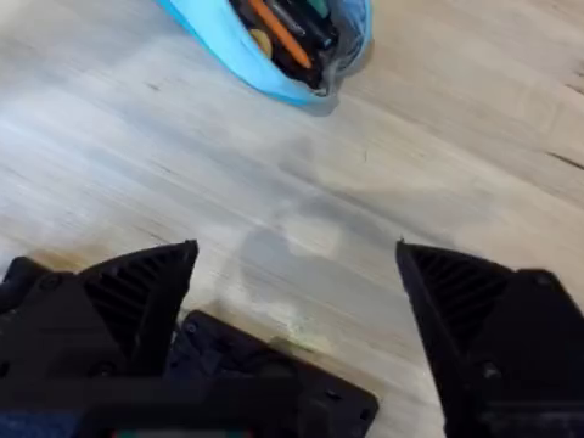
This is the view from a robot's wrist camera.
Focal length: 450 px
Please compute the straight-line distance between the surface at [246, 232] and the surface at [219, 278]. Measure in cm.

about 5.0 centimetres

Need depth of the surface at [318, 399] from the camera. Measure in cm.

about 42.0 centimetres

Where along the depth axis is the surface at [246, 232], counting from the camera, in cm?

about 41.7 centimetres

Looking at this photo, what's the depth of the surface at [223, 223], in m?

about 0.416 metres

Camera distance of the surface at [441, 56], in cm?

about 39.9 centimetres

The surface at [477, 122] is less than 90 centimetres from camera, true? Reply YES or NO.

YES

